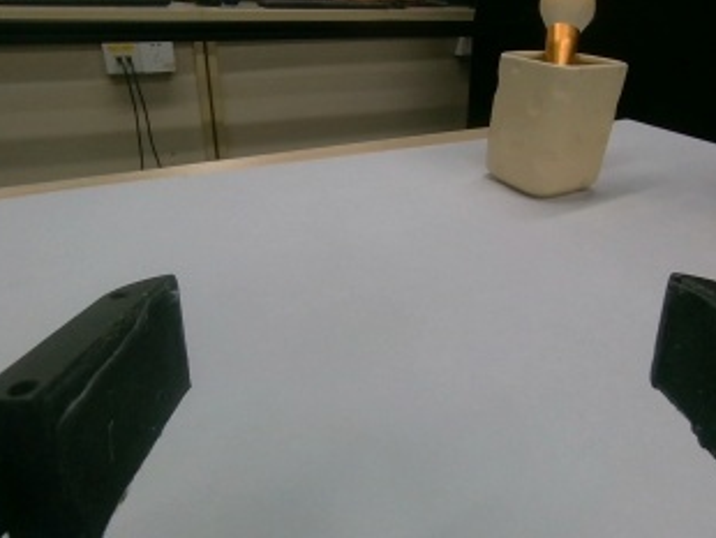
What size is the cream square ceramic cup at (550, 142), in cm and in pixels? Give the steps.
True size ≈ 10.1 cm
Endpoints: (542, 194), (563, 66)
Size in the image = sqrt((563 - 542)^2 + (194 - 66)^2) = 130 px
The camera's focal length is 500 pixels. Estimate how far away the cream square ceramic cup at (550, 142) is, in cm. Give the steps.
Distance = focal length * true size / size in the image = 500 * 10.1 / 130 = 38.8 cm
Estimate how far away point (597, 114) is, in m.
0.402
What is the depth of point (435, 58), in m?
1.758
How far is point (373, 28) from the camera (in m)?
1.319
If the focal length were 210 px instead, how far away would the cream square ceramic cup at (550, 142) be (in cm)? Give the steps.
Distance = focal length * true size / size in the image = 210 * 10.1 / 130 = 16.3 cm
